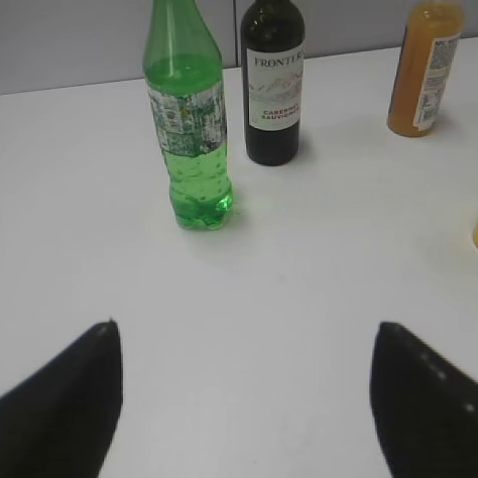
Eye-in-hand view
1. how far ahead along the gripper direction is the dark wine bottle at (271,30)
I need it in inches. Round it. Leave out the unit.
15
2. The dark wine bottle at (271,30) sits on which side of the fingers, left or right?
right
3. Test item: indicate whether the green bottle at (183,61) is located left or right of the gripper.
left
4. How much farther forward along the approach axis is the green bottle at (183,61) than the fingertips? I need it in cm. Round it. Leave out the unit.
29
